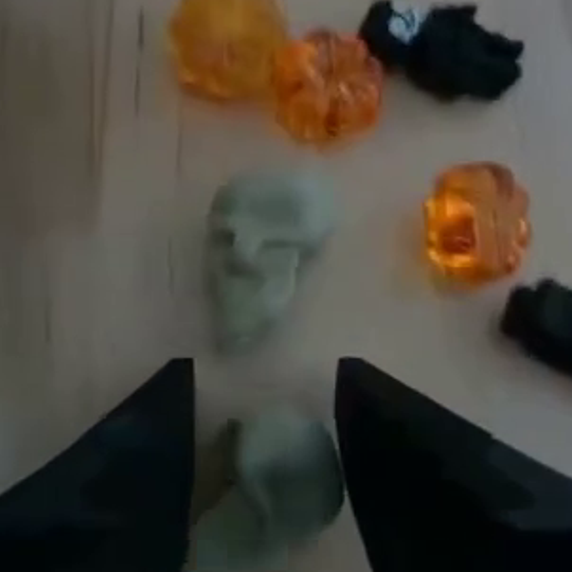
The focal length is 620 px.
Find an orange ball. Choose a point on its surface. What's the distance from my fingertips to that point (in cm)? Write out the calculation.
Where the fingertips would meet: pixel (263, 383), depth ~ 10.9 cm
Orange ball: pixel (324, 65), depth ~ 12.4 cm
Forward = object depth - fingertip depth = 12.4 - 10.9 = 1.5 cm
Right of the fingertips ~ 1.4 cm
Down from the fingertips ~ -6.1 cm
Distance = sqrt(forward**2 + right**2 + down**2) = sqrt(1.5**2 + 1.4**2 + (-6.1)**2) = 6.4 cm
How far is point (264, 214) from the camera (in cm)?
10.4
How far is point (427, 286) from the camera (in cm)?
12.1
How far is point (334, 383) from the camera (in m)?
0.113
